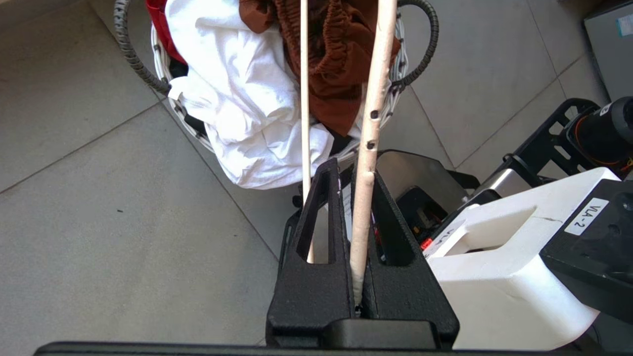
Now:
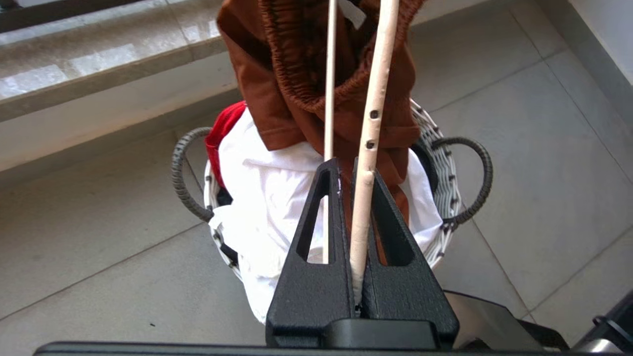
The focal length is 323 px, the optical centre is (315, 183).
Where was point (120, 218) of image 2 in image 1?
[52, 109]
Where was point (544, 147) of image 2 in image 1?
[482, 15]
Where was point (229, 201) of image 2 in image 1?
[184, 72]
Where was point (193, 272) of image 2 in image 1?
[149, 158]
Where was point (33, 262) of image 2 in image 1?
out of view
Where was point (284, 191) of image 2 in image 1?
[243, 55]
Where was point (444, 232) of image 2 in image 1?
[392, 94]
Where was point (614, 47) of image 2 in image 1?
out of view
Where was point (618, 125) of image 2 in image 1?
out of view
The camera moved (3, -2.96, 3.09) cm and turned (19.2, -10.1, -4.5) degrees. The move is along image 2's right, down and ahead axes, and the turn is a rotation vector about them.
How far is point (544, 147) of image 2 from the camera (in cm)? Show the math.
In image 1: (482, 15)
Lens distortion: small
Without the rotation = (482, 15) rotated by (-19.2, 10.1, 4.5) degrees = (548, 141)
Disparity in y = 141 - 147 = -6 px, too small to triangulate
Estimated depth ≈ 100.3 cm
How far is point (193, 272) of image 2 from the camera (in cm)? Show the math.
In image 1: (149, 158)
Lens distortion: small
Without the rotation = (149, 158) rotated by (-19.2, 10.1, 4.5) degrees = (211, 256)
Disparity in x = 211 - 193 = 18 px
Pixels from centre = 211 - 315 = -104 px
Depth = (focal length * move right - pixels from centre * move ahead) / disparity = (323 * 3 - (-104) * 3.09) / 18 = (969 - (-321.36)) / 18 = 1290.36 / 18 = 71.7 cm
